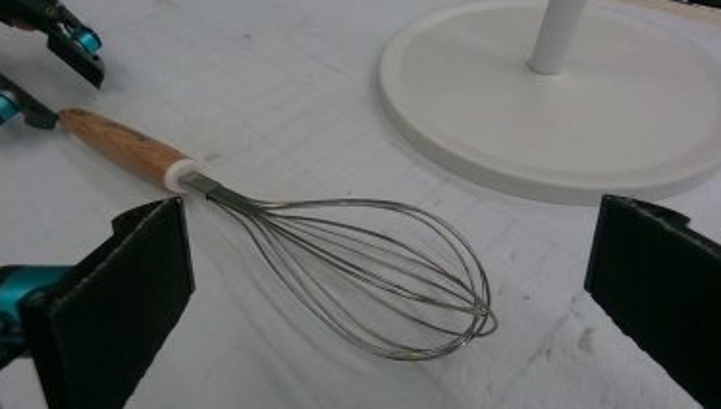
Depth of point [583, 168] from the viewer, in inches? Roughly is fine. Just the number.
8
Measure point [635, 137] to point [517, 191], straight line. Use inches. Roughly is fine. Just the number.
3
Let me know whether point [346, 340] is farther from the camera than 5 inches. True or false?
true
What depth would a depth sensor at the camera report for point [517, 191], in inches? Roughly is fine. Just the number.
8
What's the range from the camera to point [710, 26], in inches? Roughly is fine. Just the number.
12
